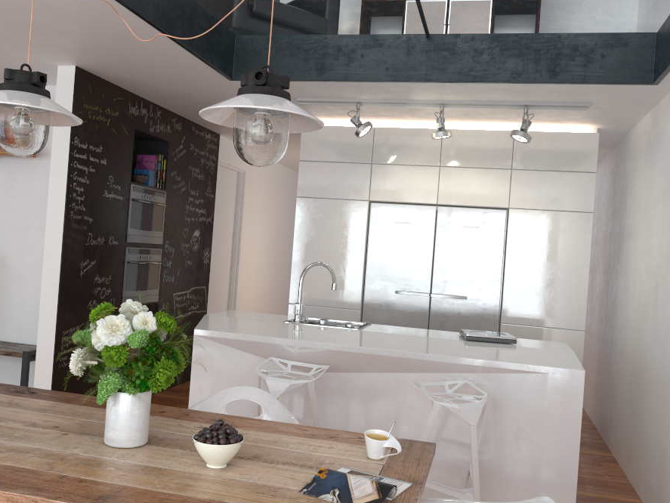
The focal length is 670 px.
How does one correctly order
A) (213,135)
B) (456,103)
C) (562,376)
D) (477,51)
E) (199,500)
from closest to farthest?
(199,500) < (562,376) < (477,51) < (456,103) < (213,135)

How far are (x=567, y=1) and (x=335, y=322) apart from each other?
244 cm

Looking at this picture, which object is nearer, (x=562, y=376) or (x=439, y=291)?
(x=562, y=376)

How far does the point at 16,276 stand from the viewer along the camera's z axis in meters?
5.23

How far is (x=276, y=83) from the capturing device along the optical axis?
1955 millimetres

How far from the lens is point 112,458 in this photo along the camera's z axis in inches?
75.3

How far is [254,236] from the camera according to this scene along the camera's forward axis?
26.7 ft

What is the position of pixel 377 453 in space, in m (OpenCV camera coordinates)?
(0.13, 0.63, 2.08)

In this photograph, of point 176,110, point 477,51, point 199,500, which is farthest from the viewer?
point 176,110

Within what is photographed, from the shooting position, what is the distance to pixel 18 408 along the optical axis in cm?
236

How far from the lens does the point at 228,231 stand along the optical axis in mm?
7577

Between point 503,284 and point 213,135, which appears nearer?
point 503,284

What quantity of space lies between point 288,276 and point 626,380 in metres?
5.60

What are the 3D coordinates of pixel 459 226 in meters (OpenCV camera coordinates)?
(1.01, -0.20, 5.42)

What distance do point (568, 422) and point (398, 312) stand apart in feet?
7.45

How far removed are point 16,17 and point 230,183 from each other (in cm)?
401

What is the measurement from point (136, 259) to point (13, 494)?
398 cm

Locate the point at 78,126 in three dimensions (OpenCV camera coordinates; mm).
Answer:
(-1768, -861, 4597)

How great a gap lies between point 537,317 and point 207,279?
3323 millimetres

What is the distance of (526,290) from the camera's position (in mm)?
5280

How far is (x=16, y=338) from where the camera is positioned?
5.22 meters

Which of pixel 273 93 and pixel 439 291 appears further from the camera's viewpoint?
pixel 439 291

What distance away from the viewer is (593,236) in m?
6.92
